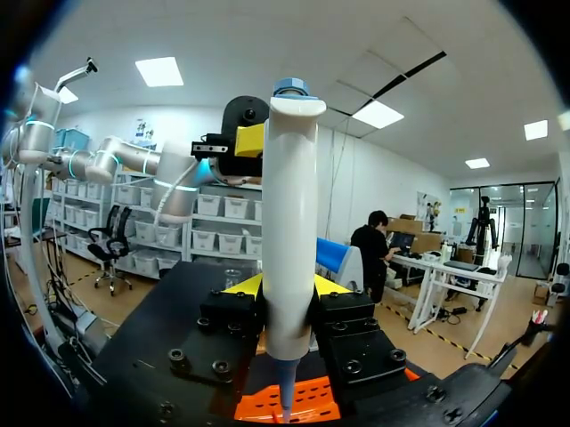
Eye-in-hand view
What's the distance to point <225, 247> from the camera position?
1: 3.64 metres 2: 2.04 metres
2: 2.04 metres
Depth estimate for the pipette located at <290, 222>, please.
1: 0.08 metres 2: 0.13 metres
1: 0.08 metres
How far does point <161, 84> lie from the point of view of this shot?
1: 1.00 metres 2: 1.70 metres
2: 1.70 metres
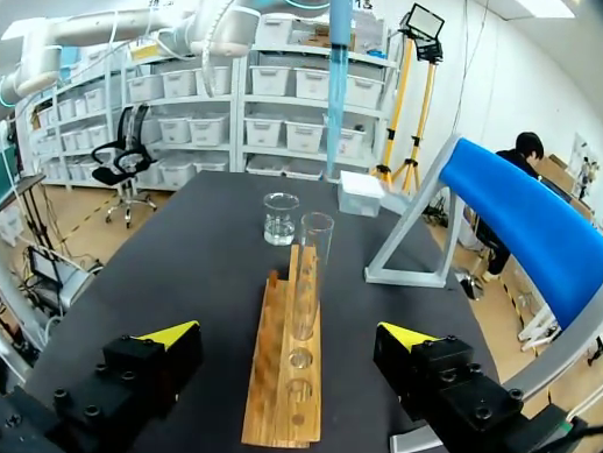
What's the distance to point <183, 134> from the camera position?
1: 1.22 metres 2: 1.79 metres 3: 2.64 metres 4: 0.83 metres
2: 1.79 metres
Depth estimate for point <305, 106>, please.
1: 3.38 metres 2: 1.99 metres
2: 1.99 metres
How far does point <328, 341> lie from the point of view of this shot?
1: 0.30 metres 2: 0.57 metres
1: 0.30 metres
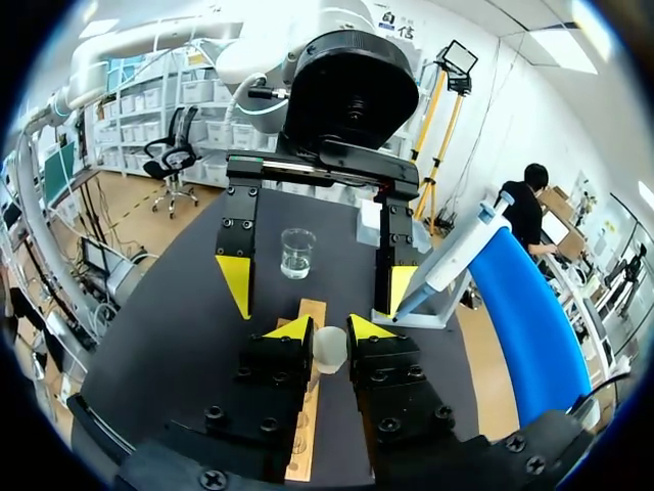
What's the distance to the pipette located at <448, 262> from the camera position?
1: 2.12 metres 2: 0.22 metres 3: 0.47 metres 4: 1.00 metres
2: 0.22 metres
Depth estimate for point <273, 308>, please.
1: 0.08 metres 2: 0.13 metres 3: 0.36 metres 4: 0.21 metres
3: 0.36 metres
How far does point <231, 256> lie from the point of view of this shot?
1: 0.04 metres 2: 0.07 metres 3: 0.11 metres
3: 0.11 metres
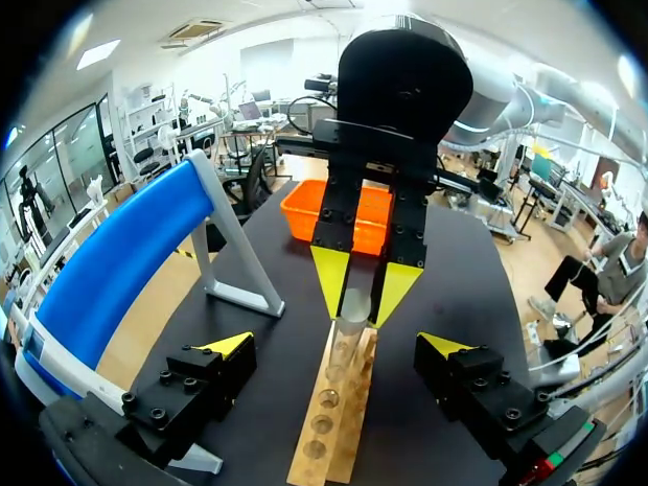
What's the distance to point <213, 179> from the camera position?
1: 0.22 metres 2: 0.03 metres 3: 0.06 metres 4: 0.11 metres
1: 0.22 metres
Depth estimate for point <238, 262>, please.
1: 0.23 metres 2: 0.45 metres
2: 0.45 metres
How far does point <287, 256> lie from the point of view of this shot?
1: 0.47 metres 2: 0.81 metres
1: 0.47 metres
